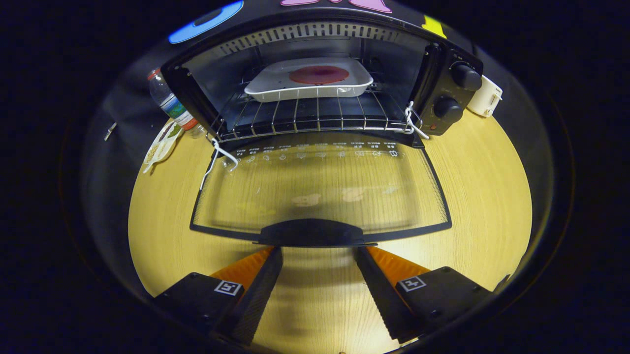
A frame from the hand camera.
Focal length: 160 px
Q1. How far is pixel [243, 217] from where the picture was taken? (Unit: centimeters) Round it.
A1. 16 centimeters

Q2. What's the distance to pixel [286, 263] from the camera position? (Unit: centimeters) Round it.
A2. 14 centimeters

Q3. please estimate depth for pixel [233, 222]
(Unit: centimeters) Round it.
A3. 16 centimeters

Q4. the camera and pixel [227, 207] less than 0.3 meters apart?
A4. Yes

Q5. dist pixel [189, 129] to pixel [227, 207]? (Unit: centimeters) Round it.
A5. 18 centimeters

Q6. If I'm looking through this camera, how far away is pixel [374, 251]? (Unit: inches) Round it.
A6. 5 inches

